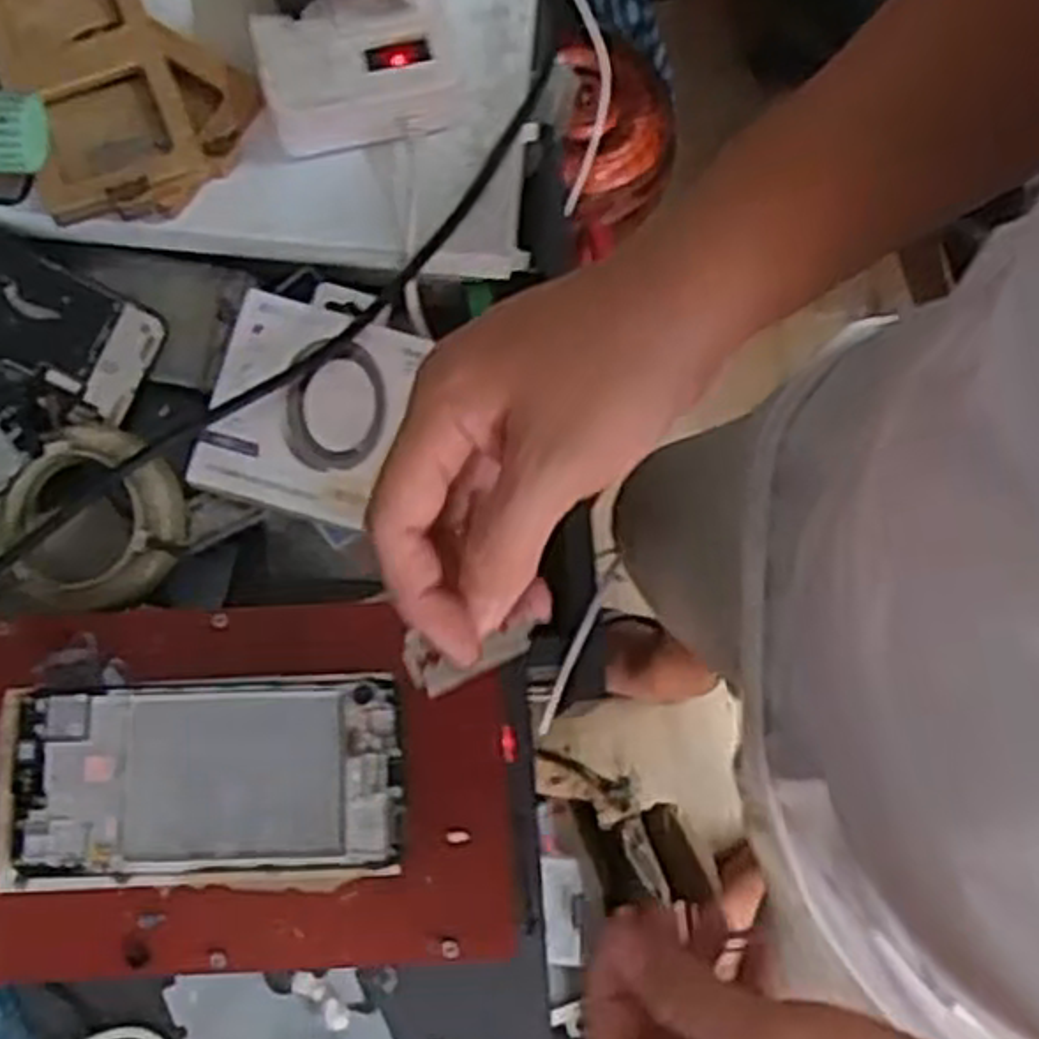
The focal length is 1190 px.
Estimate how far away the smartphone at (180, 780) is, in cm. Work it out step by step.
Edges: (7, 790), (402, 775)
True size across the line of sight ≈ 16.0 cm
Size in the image = sqrt((402 - 7)^2 + (790 - 775)^2) = 395 px
Distance = focal length * true size / size in the image = 1190 * 16.0 / 395 = 48.2 cm
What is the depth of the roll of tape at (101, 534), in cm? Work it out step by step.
Edges: (0, 524), (189, 522)
True size across the line of sight ≈ 9.4 cm
Size in the image = sqrt((189 - 0)^2 + (524 - 522)^2) = 189 px
Distance = focal length * true size / size in the image = 1190 * 9.4 / 189 = 59.2 cm
